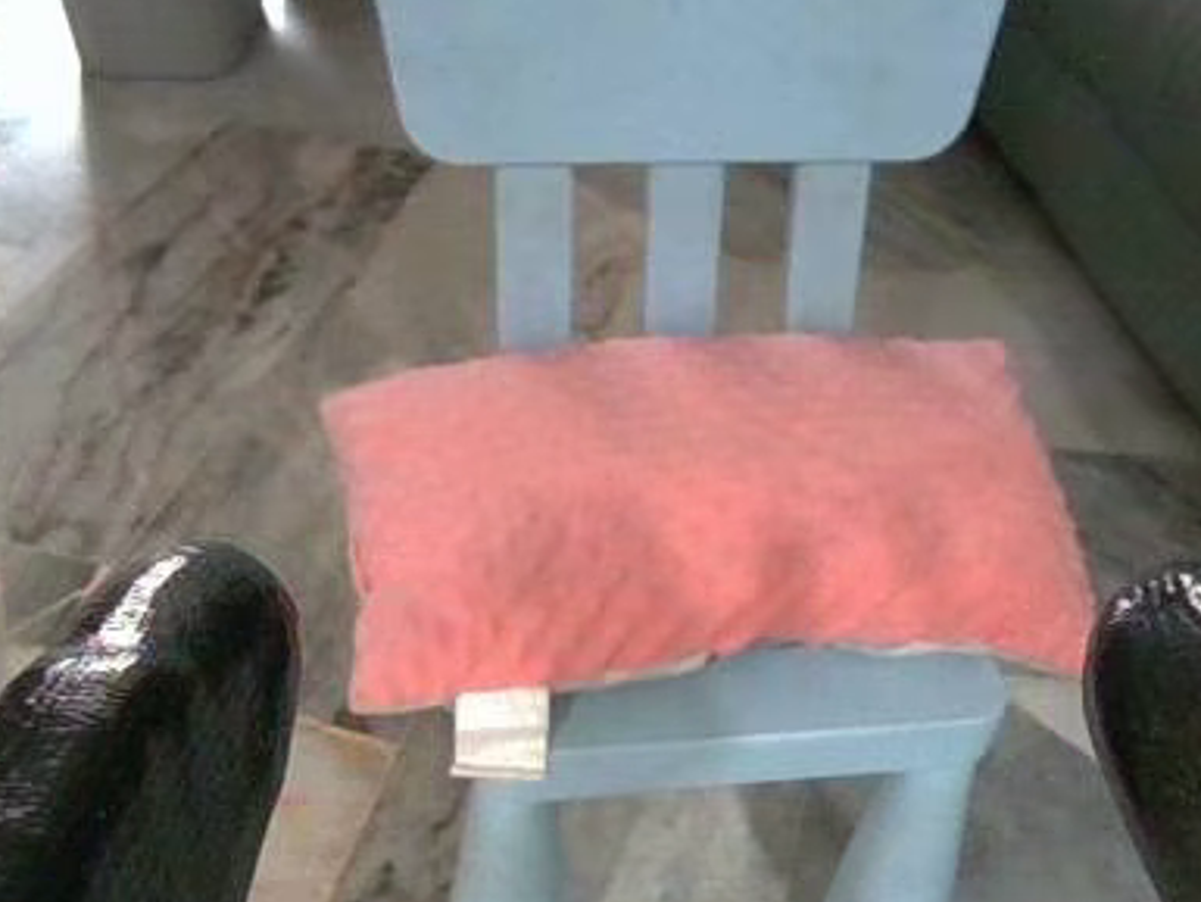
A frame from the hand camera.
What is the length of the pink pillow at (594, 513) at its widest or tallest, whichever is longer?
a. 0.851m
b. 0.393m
b
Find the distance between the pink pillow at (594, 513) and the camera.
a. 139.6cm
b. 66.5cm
b
